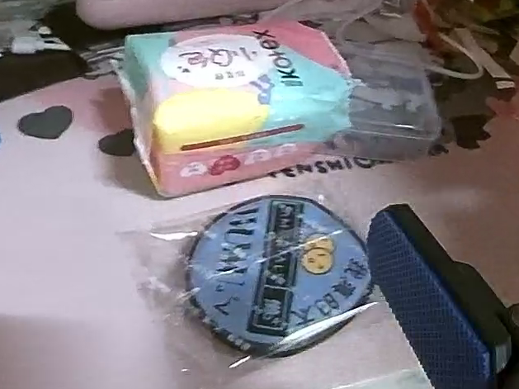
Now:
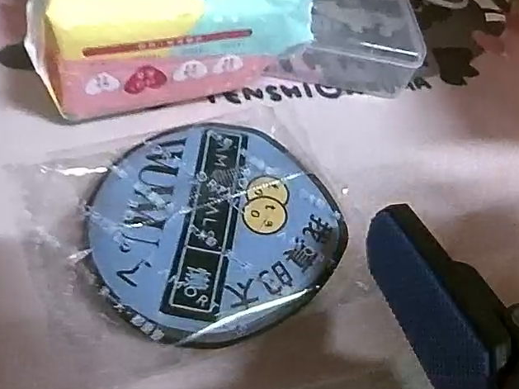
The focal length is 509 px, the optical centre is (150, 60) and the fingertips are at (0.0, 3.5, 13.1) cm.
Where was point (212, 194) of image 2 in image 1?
[279, 248]
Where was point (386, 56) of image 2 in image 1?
[410, 133]
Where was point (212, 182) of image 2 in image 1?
[279, 239]
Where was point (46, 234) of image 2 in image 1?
[158, 282]
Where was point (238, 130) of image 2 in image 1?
[296, 199]
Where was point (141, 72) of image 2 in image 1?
[222, 159]
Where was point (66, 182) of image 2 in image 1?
[170, 243]
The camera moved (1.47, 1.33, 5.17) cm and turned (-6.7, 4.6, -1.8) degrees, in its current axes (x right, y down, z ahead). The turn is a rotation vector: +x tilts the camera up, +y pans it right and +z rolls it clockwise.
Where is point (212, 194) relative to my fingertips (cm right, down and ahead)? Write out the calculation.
Same point in image 1: (279, 248)
Lens distortion: too large to triangulate
Depth by eye ~ 13.3 cm
Right of the camera = (x - centre x) * depth / focal length = (212 - 150) * 13.3 / 509 = 1.6 cm
Down from the camera = (y - centre y) * depth / focal length = (194 - 60) * 13.3 / 509 = 3.5 cm
From the fingertips = (right, down, depth) - fingertips = (1.6, 3.5, 13.3) - (0.0, 3.5, 13.1) = (1.6, 0.0, 0.2) cm
Between the fingers? yes
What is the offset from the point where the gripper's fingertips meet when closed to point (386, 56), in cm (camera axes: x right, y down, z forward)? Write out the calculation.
Same point in image 1: (410, 133)
Lens distortion: too large to triangulate
Depth by eye ~ 18.4 cm
Right of the camera ~ 9.2 cm
Down from the camera ~ -0.1 cm
From the fingertips = (right, down, depth) - fingertips = (9.2, -0.1, 18.4) - (0.0, 3.5, 13.1) = (9.2, -3.6, 5.3) cm
Between the fingers? no
